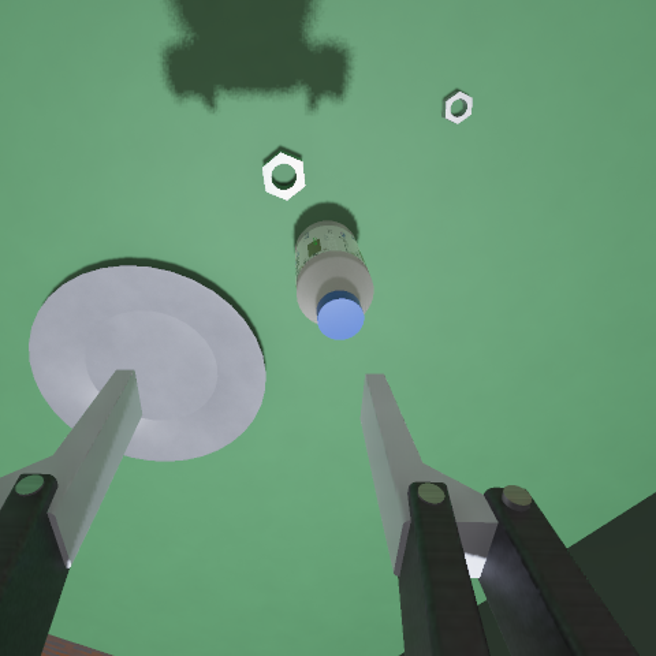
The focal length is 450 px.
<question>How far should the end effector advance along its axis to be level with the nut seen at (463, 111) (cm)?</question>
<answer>Something like 28.5 cm.</answer>
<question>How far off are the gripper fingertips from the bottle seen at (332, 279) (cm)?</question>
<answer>19.1 cm, roughly.</answer>
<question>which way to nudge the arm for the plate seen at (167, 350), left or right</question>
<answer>Left, that's it.</answer>
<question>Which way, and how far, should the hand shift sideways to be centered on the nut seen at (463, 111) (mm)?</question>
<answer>Roughly 143 mm to the right.</answer>
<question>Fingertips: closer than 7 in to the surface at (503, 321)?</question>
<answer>No</answer>
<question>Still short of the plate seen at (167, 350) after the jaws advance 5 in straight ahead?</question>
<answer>Yes</answer>
